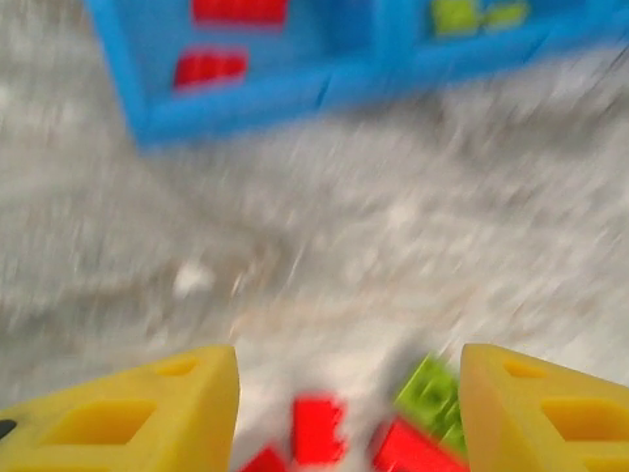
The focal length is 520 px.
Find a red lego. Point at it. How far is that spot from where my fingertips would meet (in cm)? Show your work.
Where the fingertips would meet: at (348, 372), depth ≈ 9.3 cm
Red lego: at (318, 415), depth ≈ 24.3 cm
Ahead = object depth - fingertip depth = 24.3 - 9.3 = 15.0 cm
Right of the fingertips ≈ -1.2 cm
Down from the fingertips ≈ 7.7 cm
Straight-line distance = √(ahead² + right² + down²) = √(15.0² + (-1.2)² + 7.7²) = 16.9 cm
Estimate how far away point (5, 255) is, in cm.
28.1
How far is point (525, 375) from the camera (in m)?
0.08
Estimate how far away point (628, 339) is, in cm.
31.4
